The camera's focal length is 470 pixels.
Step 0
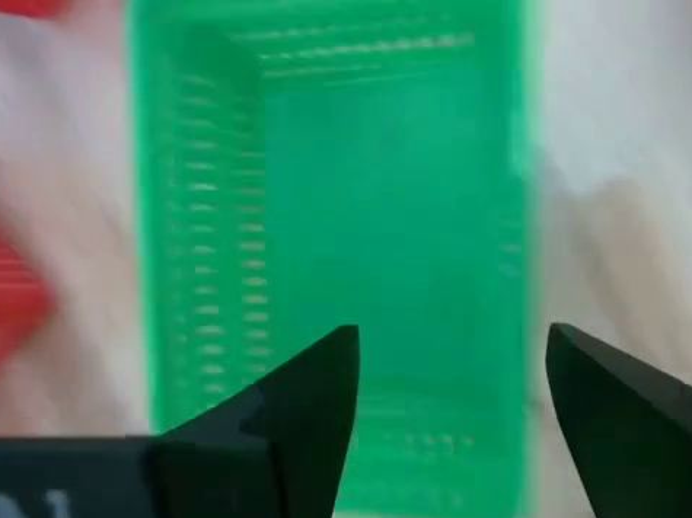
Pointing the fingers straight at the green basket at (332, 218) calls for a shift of 1.7 in to the left and 0.0 in up.
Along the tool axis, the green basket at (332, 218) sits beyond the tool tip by 4.2 in.
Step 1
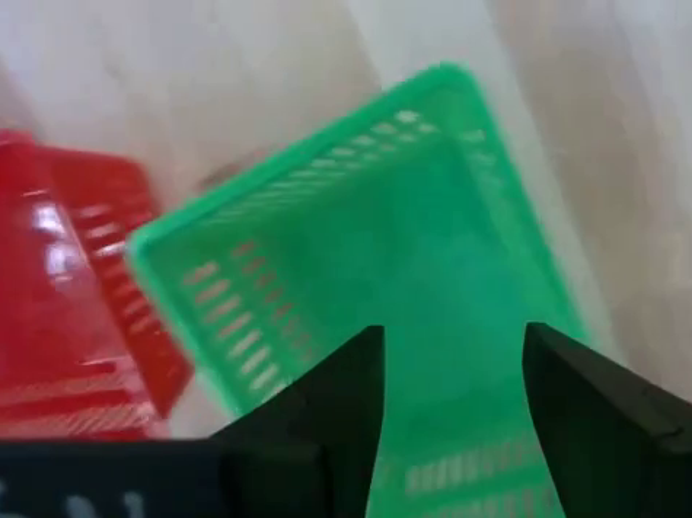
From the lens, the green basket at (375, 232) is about 7.5 in away.
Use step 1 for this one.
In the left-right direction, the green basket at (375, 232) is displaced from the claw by 0.9 in to the left.
